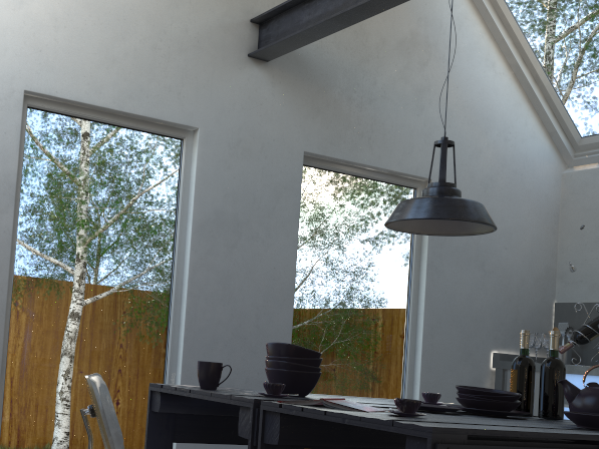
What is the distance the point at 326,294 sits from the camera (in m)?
5.23

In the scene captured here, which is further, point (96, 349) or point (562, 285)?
point (562, 285)

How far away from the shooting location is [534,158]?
20.6 feet

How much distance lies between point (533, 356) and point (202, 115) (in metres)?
2.86

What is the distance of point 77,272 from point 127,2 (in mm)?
1407

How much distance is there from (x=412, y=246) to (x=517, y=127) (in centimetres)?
117

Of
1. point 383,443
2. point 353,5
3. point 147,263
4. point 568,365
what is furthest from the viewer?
point 568,365

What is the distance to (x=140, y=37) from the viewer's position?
14.9 feet

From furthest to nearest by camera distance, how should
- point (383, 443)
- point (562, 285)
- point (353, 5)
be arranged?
point (562, 285), point (353, 5), point (383, 443)

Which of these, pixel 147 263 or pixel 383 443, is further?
pixel 147 263

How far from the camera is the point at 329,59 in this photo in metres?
5.29

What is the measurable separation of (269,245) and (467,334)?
159 cm

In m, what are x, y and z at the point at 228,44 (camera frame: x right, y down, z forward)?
(-0.38, -0.97, 4.87)

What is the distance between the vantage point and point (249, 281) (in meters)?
4.82

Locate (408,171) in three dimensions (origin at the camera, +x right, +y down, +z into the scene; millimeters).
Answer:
(650, -311, 5595)

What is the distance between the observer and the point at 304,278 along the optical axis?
16.9 feet

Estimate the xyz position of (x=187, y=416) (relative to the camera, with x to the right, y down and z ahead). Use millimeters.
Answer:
(-476, 815, 3666)

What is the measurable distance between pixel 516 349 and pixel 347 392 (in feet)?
4.48

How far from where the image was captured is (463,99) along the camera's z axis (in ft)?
19.4

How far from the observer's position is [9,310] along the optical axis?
403cm

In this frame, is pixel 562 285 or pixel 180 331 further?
pixel 562 285

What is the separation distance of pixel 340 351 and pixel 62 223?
1871 millimetres

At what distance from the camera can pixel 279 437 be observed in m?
2.85
